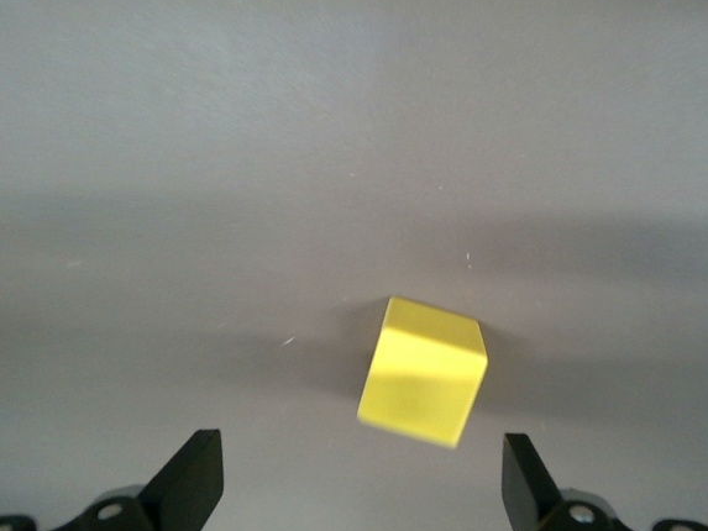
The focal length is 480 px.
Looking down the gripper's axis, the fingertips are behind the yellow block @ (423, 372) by 57 millimetres.
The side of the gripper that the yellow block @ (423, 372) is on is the right.
